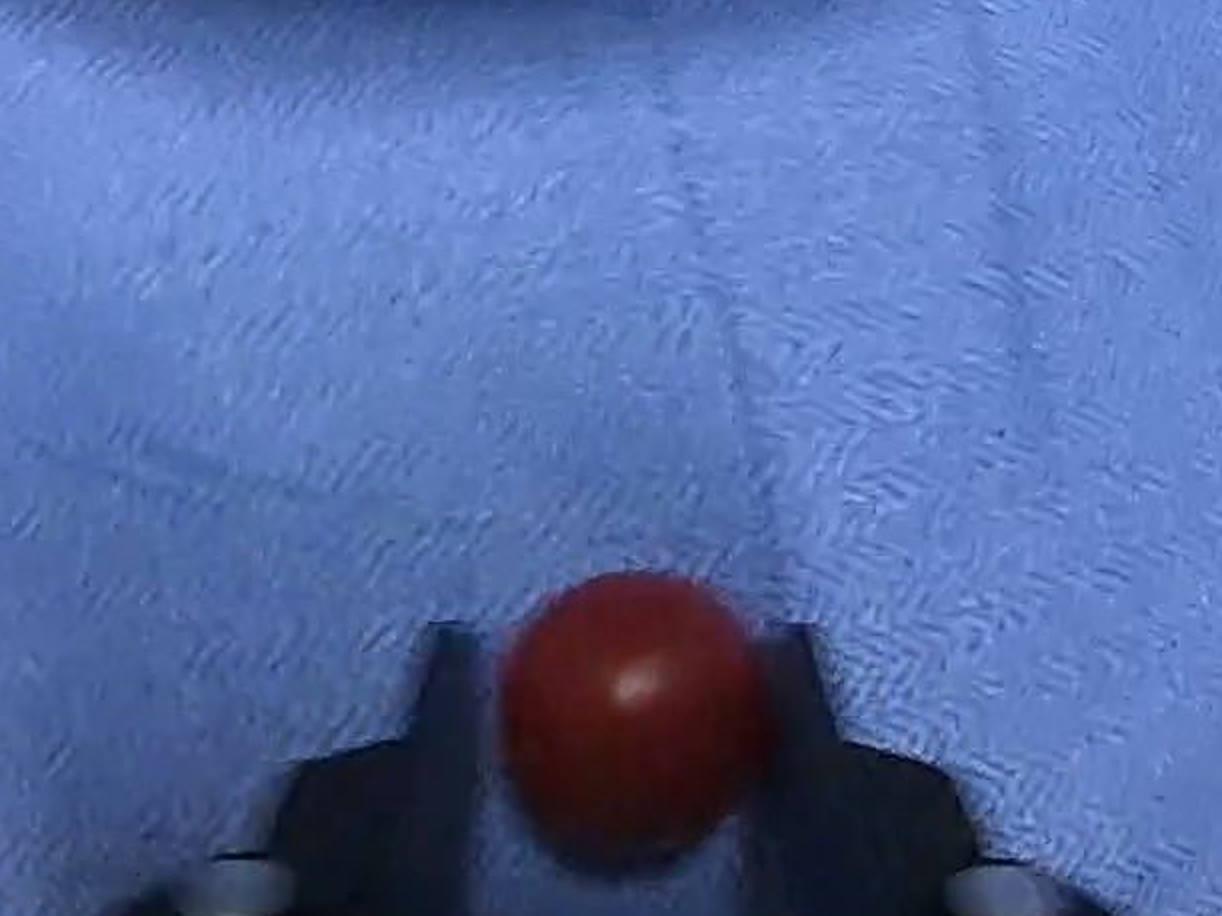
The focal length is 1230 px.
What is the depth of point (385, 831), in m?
0.088
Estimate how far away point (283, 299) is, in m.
0.134
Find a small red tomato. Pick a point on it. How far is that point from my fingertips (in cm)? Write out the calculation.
Where the fingertips would meet: at (624, 670), depth ≈ 13.1 cm
Small red tomato: at (635, 709), depth ≈ 10.8 cm
Ahead = object depth − fingertip depth = 10.8 − 13.1 = -2.3 cm
Right of the fingertips ≈ 0.1 cm
Down from the fingertips ≈ -0.2 cm
Distance = √(ahead² + right² + down²) = √((-2.3)² + 0.1² + (-0.2)²) = 2.3 cm
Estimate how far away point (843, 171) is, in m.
0.142
